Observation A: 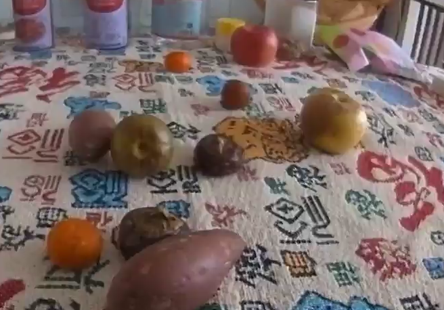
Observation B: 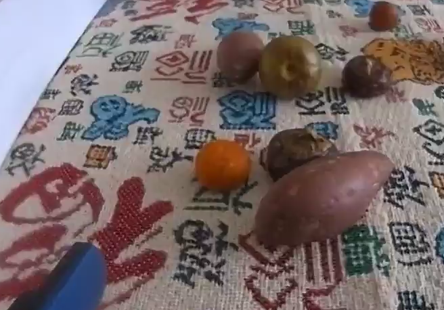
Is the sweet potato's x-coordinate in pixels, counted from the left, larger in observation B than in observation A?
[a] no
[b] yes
[b] yes
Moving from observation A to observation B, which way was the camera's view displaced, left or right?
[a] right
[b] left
[b] left
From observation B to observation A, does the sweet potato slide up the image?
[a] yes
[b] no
[b] no
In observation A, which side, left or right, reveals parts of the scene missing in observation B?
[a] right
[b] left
[a] right
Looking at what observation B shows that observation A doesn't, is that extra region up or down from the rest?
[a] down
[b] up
[a] down
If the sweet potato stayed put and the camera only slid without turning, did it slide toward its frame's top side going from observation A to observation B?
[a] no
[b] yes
[a] no
